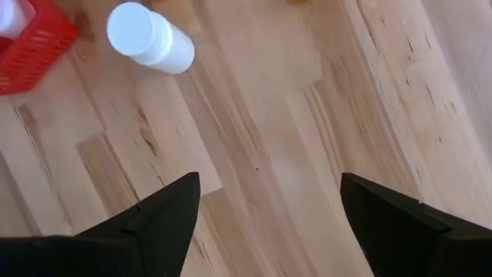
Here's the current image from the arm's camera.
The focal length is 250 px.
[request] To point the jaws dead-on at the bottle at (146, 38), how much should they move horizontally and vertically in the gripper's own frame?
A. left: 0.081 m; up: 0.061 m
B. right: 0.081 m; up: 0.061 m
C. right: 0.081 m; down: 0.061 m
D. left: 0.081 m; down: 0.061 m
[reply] A.
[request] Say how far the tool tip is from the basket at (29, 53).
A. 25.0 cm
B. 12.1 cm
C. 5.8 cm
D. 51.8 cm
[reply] A.
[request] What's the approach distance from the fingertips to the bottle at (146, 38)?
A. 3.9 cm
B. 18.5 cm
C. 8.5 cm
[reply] C.
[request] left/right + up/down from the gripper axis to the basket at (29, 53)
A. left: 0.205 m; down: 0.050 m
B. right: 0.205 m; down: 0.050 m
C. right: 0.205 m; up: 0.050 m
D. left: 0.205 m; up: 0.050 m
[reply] D.
